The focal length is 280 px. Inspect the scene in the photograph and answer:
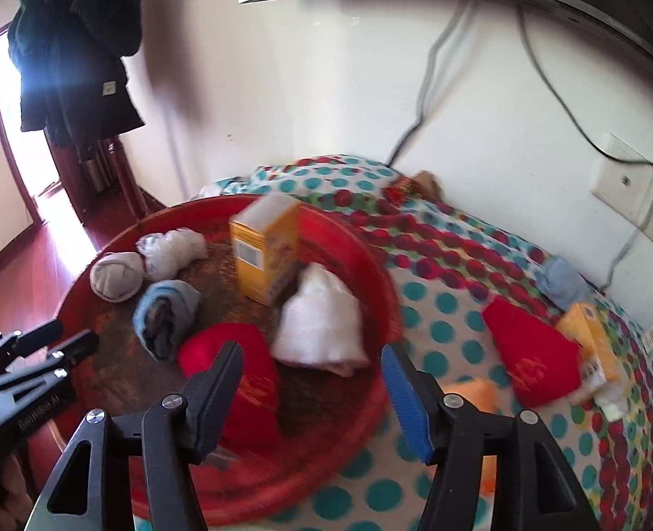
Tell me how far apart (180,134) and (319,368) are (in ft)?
3.126

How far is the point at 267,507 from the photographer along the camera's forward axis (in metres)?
0.099

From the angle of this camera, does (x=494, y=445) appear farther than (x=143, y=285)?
No

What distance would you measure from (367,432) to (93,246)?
1.854 m

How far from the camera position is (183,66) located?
58.1 centimetres

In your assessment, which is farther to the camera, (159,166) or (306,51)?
(159,166)

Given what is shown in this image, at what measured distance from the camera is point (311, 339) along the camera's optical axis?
17.7 centimetres

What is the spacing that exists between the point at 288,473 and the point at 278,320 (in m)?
0.127

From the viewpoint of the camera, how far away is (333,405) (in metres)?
0.179

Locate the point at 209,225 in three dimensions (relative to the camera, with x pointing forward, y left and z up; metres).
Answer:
(0.319, 0.143, 0.050)

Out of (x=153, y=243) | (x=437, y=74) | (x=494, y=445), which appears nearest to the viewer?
(x=494, y=445)

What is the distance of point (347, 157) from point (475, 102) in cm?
22.1

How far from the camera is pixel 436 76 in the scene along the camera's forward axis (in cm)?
28.5

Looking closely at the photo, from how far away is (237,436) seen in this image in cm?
11.3

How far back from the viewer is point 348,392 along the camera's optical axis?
0.611 ft

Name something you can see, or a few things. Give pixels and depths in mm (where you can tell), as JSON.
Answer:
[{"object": "clear plastic bag", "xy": [168, 249]}, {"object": "yellow packet", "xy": [594, 339]}, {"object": "yellow box", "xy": [265, 250], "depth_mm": 198}, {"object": "grey rolled sock", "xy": [115, 277], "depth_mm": 216}, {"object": "red cloth", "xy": [258, 375], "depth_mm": 152}, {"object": "blue roll", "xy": [562, 284]}]

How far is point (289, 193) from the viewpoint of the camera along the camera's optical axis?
14.22 inches

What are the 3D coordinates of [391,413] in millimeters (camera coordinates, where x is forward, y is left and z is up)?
(175, -48, -105)
